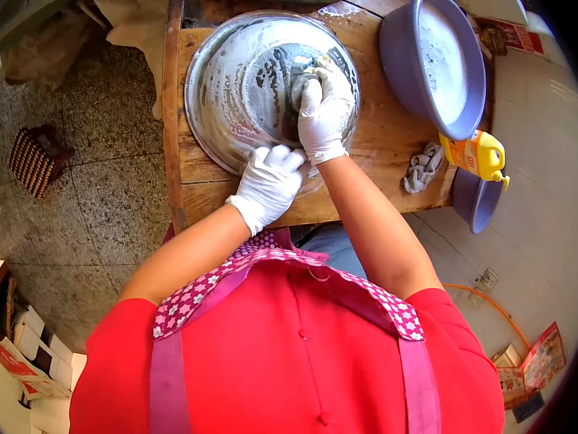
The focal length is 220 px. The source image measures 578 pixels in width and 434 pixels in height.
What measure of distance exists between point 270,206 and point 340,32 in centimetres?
37.8

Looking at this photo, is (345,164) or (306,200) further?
(306,200)

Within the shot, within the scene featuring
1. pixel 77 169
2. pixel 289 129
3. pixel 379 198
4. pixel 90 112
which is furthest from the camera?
pixel 77 169

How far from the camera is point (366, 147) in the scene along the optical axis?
462 mm

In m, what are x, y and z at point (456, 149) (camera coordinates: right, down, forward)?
(0.490, -0.190, 0.486)

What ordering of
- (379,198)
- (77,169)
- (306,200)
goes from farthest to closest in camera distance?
(77,169)
(306,200)
(379,198)

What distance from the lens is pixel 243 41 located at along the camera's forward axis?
236 millimetres

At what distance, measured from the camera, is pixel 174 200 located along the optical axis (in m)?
0.363

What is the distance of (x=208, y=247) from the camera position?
0.274 metres

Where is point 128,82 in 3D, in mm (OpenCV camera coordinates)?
(-721, -632, 687)

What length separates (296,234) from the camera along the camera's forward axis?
808mm

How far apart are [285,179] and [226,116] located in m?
0.122

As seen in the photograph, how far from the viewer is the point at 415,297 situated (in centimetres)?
19.3

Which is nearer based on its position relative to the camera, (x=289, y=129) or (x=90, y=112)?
(x=289, y=129)

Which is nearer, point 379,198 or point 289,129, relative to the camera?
point 379,198

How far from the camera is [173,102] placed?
289 mm

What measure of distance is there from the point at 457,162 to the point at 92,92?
5.011 ft

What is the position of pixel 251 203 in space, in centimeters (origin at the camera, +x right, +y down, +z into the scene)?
(-5.3, -1.9, 31.5)

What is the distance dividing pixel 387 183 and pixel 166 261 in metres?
0.524

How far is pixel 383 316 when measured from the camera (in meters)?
0.144

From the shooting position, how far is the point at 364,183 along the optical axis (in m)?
0.275

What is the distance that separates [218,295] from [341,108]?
263mm

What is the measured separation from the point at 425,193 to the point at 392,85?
1.246ft
